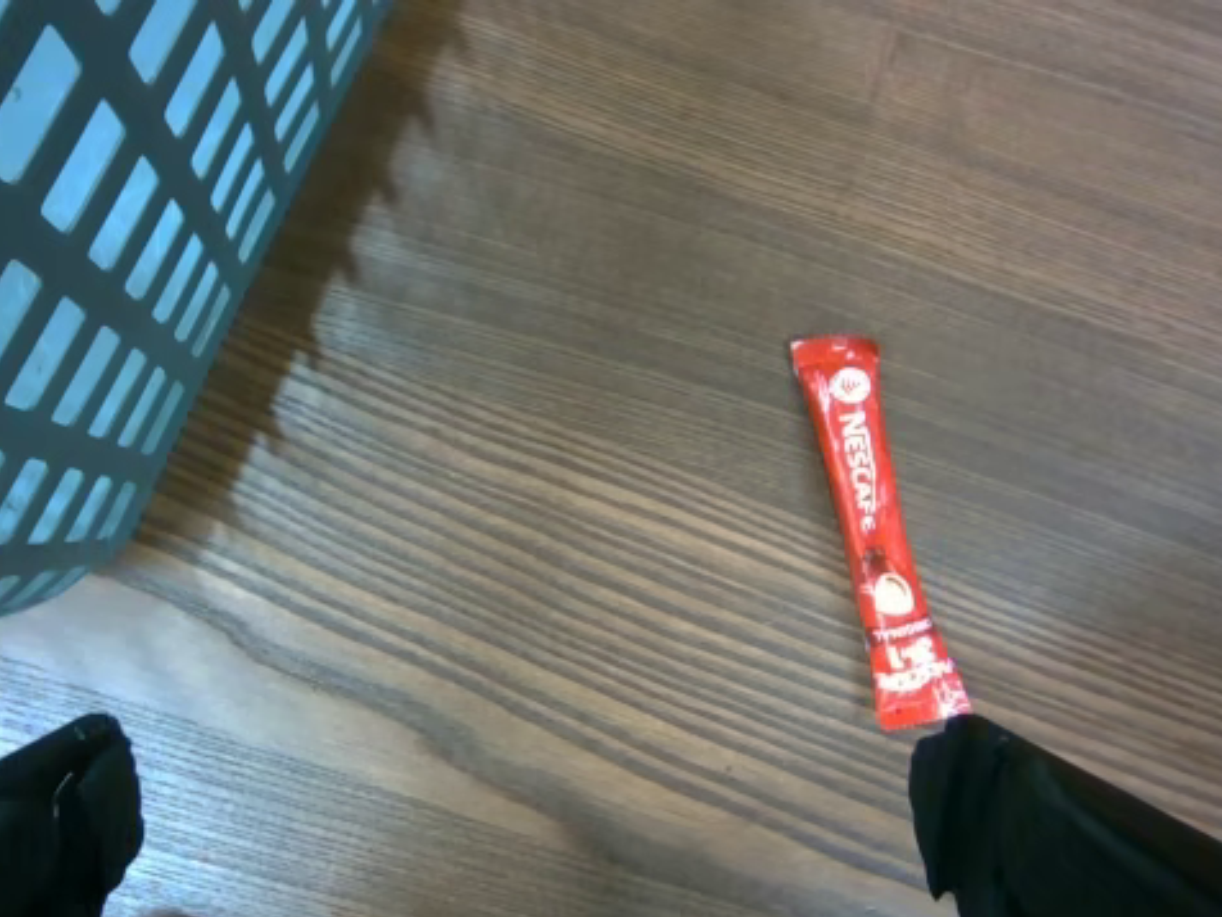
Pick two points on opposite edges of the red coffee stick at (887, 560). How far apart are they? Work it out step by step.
Actual span ~ 15.3 cm
Endpoints: (834, 337), (926, 721)
Span in pixels = sqrt((926 - 834)**2 + (721 - 337)**2) = 395 px
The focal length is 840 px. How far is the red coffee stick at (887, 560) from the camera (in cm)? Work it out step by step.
Distance from the camera = focal length * actual span / span in pixels = 840 * 15.3 / 395 = 32.5 cm
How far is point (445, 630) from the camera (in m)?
0.316
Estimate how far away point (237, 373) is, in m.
0.324
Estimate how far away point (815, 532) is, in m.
0.329
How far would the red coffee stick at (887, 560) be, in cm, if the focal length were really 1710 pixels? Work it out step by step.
Distance from the camera = focal length * actual span / span in pixels = 1710 * 15.3 / 395 = 66.2 cm
